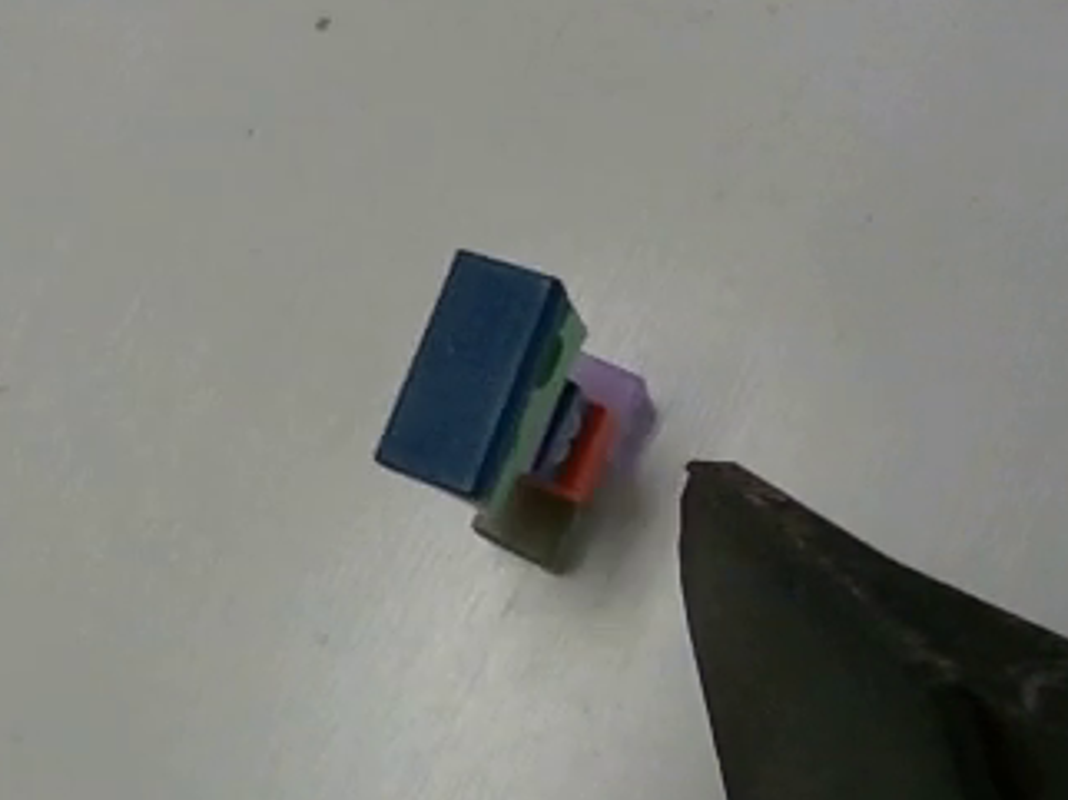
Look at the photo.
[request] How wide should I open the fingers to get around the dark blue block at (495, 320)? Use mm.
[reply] 29 mm
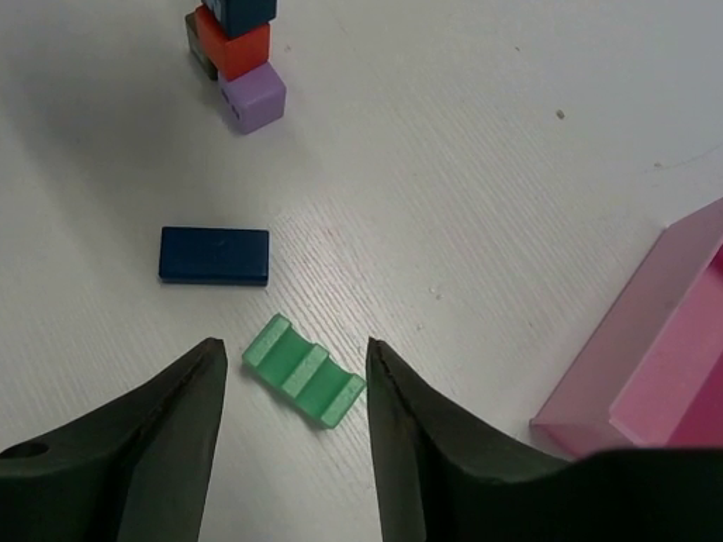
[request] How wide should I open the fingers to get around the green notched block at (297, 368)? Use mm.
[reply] 30 mm
